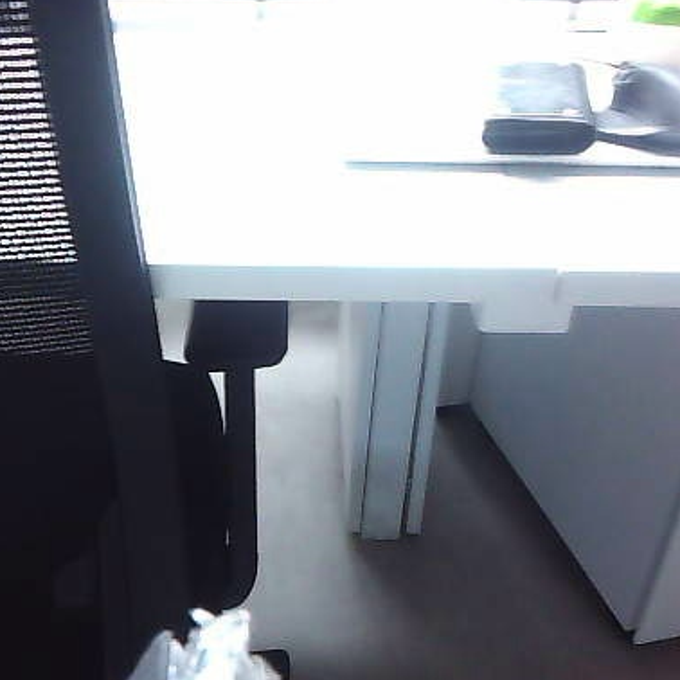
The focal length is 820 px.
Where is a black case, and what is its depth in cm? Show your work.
Pixel: (542, 117)
Opposite edges: (497, 108), (590, 108)
Apparent size = 590 − 497 = 93 px
Actual size ≈ 7.4 cm
Depth = focal length × actual size ÷ apparent size = 820 × 7.4 ÷ 93 = 65.2 cm
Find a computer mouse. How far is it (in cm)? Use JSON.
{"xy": [653, 114], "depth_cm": 67.5}
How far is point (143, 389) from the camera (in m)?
0.50
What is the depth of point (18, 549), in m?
0.59
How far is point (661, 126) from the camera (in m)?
0.66
